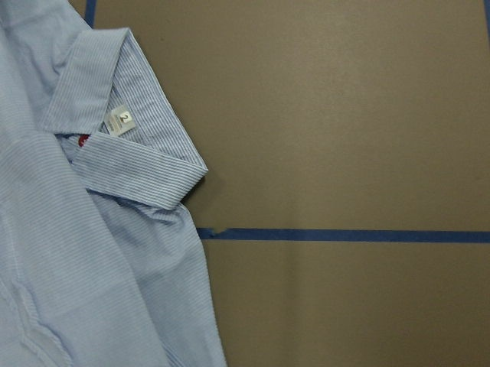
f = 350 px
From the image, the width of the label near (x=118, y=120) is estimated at 24 millimeters.
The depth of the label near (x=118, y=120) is 320 millimeters.
